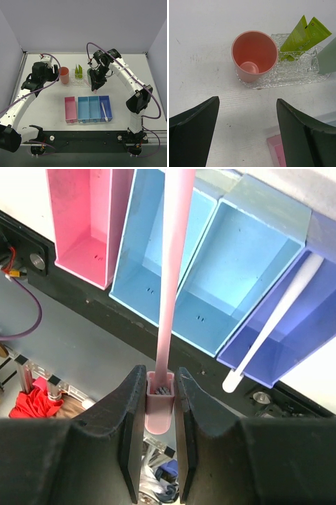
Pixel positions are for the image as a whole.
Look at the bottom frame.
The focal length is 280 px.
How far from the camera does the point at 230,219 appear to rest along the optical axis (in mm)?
287

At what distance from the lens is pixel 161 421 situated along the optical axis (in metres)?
0.14

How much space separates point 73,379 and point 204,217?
0.64 m

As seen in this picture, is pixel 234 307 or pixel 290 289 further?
pixel 234 307

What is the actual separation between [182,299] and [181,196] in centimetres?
28.9

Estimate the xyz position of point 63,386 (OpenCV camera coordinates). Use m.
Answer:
(-0.327, 0.154, 0.856)

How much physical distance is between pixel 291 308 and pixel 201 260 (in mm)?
122

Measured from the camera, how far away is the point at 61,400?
947mm

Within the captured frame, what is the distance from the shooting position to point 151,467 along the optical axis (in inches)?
39.23

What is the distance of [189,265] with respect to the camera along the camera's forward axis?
0.868 ft

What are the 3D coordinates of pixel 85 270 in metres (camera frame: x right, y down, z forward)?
(-0.104, -0.085, 0.346)

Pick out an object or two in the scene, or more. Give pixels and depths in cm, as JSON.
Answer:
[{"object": "pink toothbrush", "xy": [172, 274], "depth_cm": 9.4}, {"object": "bins", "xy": [237, 260], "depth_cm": 31.5}]

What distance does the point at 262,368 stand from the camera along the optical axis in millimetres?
341

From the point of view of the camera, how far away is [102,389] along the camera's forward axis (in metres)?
0.75

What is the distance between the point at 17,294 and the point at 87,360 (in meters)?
0.21

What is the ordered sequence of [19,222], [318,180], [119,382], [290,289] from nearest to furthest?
[318,180] < [290,289] < [19,222] < [119,382]

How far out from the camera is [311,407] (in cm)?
44.2

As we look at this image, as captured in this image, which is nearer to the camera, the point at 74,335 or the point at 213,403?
the point at 213,403
